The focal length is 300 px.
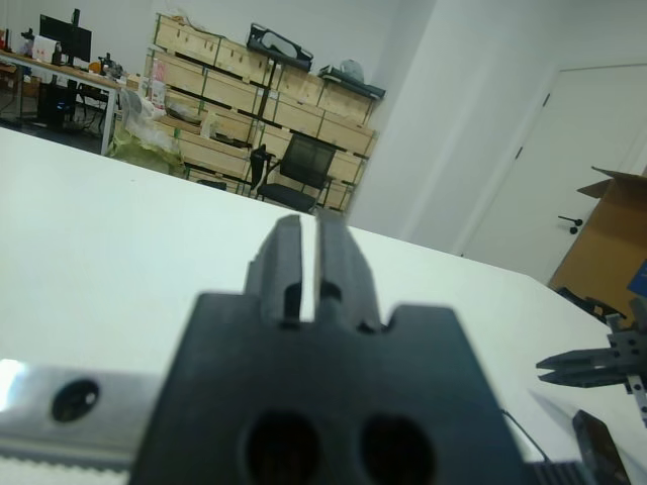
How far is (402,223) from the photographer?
134.26 inches

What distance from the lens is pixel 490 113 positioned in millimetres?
2999

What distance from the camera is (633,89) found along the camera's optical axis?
6.661ft

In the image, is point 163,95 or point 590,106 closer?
point 590,106

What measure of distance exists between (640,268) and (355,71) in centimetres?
306.6

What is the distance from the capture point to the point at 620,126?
6.837 ft

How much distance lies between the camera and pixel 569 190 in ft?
7.74

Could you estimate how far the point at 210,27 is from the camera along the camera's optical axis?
3.22 metres

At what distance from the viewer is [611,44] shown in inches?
89.33

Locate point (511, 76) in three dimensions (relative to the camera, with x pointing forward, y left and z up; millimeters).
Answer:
(2883, -1982, 1647)

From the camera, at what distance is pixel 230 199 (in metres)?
0.62

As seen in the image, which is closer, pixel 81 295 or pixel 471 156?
pixel 81 295

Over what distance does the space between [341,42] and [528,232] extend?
2.78 m

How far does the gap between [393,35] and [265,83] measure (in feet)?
5.02

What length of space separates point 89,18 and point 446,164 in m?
4.14

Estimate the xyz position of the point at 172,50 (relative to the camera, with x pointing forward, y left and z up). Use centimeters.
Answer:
(308.0, 141.7, 202.4)

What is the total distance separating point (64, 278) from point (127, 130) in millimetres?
2627

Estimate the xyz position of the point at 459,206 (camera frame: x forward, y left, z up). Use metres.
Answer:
(3.338, -1.690, 0.422)

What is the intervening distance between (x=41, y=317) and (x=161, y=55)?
3743 mm

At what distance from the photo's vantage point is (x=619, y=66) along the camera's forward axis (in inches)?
85.75

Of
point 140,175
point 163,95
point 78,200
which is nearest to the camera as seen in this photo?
point 78,200

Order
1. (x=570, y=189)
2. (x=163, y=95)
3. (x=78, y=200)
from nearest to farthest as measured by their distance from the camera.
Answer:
1. (x=78, y=200)
2. (x=570, y=189)
3. (x=163, y=95)
